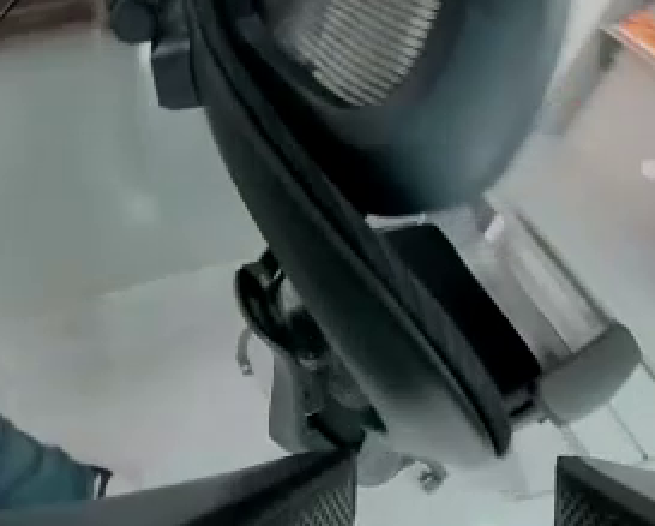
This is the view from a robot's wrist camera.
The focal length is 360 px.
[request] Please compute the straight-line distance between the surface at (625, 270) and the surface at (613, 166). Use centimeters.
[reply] 33.3 cm
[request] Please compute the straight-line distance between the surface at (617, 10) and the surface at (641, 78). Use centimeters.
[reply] 18.4 cm
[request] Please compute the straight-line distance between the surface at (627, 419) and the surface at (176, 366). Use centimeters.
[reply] 113.4 cm
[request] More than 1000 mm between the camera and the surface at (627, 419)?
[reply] no
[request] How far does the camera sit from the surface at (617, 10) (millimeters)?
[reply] 593 mm
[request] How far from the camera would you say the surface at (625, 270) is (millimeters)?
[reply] 636 mm
